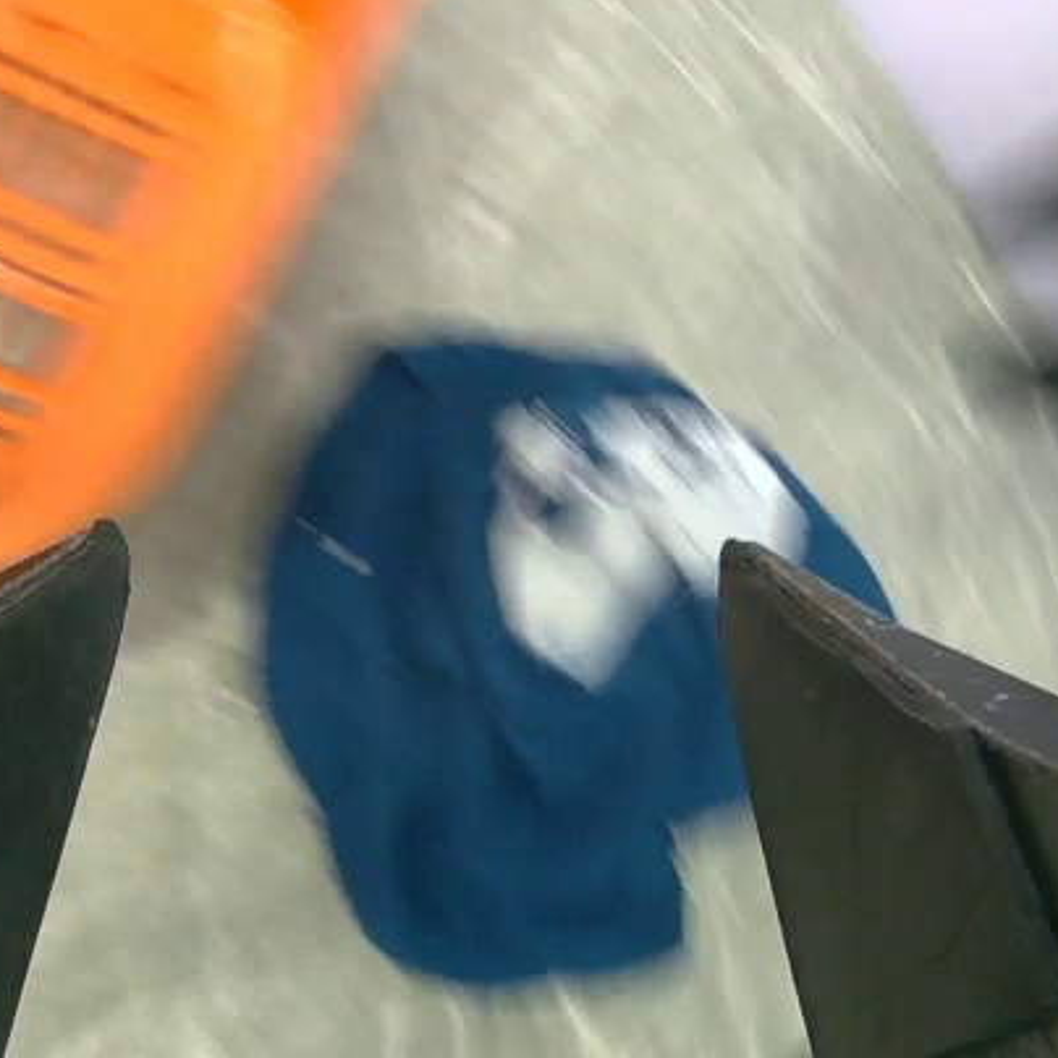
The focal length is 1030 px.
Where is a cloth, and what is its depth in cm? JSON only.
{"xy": [496, 679], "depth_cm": 42.4}
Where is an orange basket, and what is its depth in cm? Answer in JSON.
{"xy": [1, 77], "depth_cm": 47.5}
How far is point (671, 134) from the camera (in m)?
0.64
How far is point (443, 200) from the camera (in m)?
0.56
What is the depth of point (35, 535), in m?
0.30
